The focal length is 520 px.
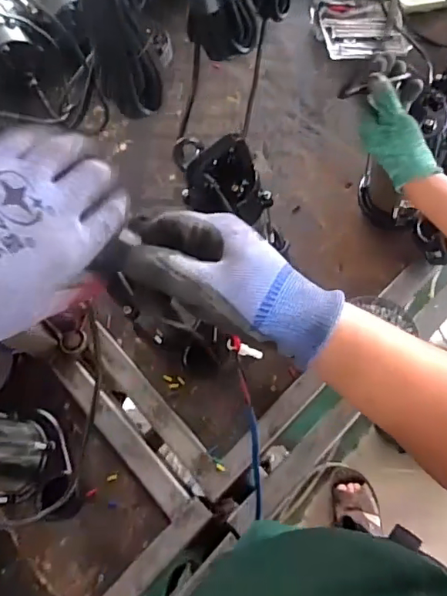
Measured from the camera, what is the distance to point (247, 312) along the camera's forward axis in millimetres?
343

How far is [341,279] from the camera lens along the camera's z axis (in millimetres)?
847

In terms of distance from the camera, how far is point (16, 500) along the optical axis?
2.423 feet

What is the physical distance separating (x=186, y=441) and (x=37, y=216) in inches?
21.75

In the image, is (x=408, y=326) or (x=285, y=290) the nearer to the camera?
(x=285, y=290)

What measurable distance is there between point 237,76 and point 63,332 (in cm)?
58.8

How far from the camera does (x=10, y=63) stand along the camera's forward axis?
0.956 m

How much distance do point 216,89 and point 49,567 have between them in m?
0.839

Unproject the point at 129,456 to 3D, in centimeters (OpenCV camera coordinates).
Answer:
(-12.7, 21.7, 78.5)

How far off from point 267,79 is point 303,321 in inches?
31.45

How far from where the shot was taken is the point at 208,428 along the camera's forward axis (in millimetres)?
785

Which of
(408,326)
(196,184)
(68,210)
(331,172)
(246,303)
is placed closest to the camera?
(68,210)

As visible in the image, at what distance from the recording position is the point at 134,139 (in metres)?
0.952

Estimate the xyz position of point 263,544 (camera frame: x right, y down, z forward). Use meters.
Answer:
(0.037, 0.201, 0.459)

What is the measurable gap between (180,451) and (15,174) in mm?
564

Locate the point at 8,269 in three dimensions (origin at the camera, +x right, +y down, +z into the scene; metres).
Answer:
(-0.110, -0.017, 0.288)

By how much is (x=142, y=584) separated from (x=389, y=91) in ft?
2.276

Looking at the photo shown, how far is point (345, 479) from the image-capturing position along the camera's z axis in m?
1.433

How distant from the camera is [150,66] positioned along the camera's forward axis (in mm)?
510

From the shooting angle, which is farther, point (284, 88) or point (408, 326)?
point (284, 88)

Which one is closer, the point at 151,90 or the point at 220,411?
the point at 151,90

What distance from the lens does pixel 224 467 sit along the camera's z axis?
0.761 meters

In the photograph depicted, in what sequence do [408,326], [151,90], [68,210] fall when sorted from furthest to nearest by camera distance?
[408,326], [151,90], [68,210]
